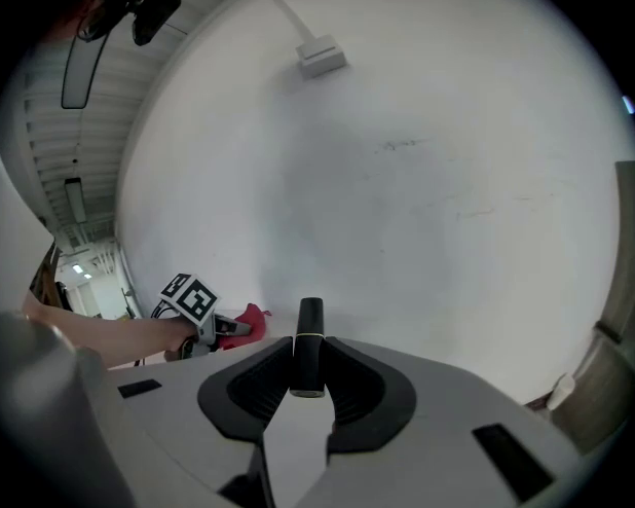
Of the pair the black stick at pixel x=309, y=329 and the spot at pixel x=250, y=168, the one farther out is the spot at pixel x=250, y=168.
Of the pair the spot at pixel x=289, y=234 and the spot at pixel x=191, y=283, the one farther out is the spot at pixel x=289, y=234.
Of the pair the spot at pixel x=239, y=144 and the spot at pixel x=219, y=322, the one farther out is the spot at pixel x=239, y=144.
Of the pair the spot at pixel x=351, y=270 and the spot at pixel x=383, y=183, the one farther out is the spot at pixel x=351, y=270.
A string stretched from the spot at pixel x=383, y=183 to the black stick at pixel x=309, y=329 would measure 271 mm.
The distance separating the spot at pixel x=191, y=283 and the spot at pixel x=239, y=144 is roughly 356 mm.
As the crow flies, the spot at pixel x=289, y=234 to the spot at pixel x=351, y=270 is 161 mm.
